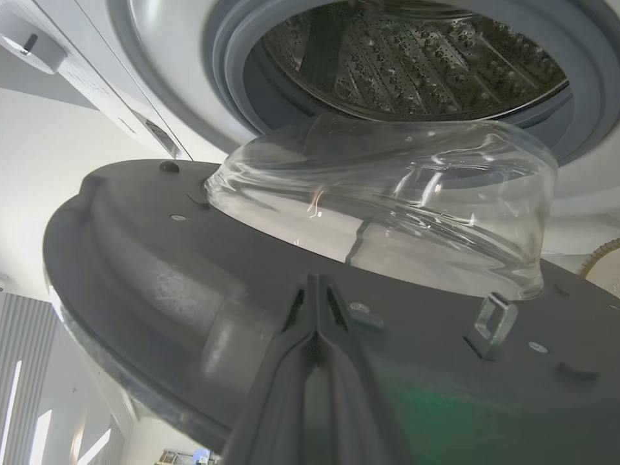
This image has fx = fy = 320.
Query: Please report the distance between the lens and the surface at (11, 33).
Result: 0.241 meters.
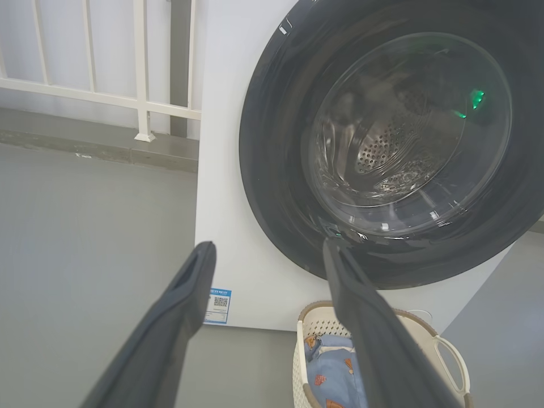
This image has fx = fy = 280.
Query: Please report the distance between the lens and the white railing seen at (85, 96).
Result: 1.096 meters.
